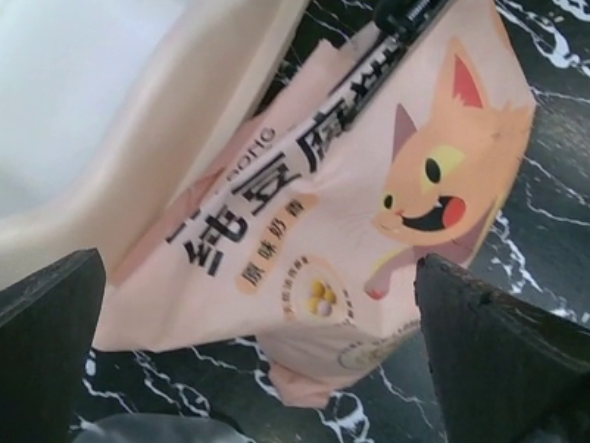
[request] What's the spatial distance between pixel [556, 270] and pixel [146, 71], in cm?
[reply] Approximately 28.0 cm.
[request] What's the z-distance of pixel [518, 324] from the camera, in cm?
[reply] Close to 10.0 cm.
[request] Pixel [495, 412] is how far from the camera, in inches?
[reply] It's about 4.0 in away.
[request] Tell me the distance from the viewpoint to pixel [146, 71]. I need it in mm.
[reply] I'd estimate 268 mm.
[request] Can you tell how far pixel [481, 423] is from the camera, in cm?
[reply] I'd estimate 10.7 cm.
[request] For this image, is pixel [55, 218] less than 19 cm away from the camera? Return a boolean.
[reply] False
